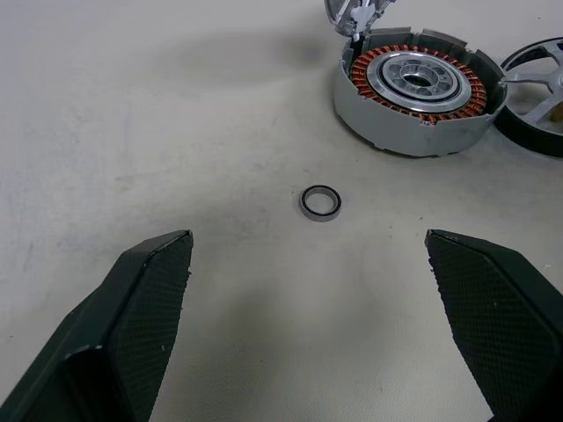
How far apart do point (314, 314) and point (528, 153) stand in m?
0.160

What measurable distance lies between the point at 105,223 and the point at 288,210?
0.277 ft

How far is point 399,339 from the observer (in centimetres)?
13.0

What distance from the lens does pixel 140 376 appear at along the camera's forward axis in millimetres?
67

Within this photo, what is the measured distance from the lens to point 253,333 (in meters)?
0.131

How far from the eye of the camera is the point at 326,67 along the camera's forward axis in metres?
0.233

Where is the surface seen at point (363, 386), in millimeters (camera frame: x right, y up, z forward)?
(29, -62, 122)

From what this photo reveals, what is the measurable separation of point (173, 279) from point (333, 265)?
3.14 inches

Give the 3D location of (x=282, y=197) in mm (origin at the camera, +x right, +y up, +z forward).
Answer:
(1, 7, 170)

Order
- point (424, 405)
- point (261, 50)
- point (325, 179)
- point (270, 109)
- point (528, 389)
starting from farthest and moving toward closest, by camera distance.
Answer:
point (261, 50), point (270, 109), point (325, 179), point (424, 405), point (528, 389)

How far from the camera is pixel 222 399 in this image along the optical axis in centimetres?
11.7

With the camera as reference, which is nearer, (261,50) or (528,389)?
(528,389)

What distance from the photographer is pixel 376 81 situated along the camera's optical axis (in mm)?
191

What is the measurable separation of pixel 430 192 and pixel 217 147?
11.3 centimetres

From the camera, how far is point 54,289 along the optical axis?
0.453ft

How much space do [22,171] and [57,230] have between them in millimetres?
44

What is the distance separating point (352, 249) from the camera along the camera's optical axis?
0.154m

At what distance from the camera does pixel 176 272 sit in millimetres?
89

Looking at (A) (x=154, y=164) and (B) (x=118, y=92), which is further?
(B) (x=118, y=92)

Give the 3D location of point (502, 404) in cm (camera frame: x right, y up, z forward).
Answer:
(4.5, -3.9, 6.9)

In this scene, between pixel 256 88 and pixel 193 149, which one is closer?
pixel 193 149

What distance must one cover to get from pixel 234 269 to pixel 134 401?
8.3cm

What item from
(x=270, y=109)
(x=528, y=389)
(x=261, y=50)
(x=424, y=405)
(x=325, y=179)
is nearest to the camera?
(x=528, y=389)
